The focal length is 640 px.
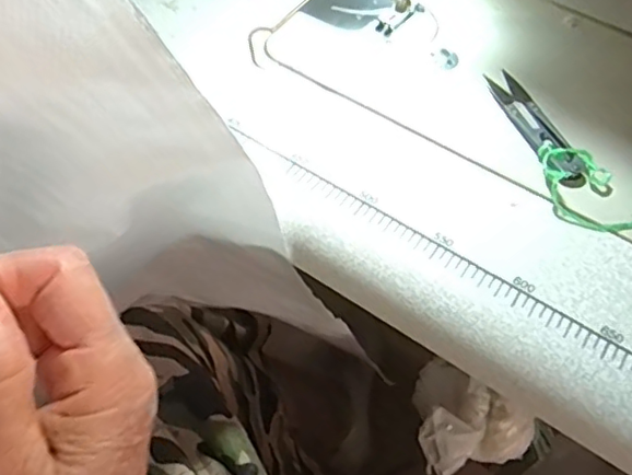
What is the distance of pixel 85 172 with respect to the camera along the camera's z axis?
0.29 meters

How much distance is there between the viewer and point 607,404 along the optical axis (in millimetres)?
319

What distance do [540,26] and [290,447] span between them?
0.47 metres

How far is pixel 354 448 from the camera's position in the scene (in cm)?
82.3

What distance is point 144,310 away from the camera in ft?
1.89

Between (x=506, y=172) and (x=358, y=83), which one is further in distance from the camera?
(x=358, y=83)

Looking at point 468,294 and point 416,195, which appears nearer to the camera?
point 468,294

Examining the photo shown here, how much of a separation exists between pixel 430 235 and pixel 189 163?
14.2 centimetres

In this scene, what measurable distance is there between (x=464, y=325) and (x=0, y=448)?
23.8 centimetres

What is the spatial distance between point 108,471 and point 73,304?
4.7 centimetres

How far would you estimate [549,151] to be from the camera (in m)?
0.39

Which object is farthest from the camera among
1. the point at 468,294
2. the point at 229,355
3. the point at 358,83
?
the point at 229,355

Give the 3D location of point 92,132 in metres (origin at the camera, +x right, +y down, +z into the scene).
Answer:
(-0.094, -0.044, 0.270)

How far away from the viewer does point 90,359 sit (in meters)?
0.18

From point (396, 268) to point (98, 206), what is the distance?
0.16m

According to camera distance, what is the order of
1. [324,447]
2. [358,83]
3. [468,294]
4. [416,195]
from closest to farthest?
[468,294] → [416,195] → [358,83] → [324,447]

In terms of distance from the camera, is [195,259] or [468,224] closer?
[468,224]

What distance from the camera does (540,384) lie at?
330mm

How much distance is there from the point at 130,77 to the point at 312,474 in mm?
531

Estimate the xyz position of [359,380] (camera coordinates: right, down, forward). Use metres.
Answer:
(0.058, 0.192, 0.865)

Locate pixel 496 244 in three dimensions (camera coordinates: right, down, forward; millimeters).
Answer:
(102, 4, 360)

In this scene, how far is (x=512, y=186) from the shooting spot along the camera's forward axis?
38.7 cm

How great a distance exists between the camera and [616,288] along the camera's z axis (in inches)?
13.69
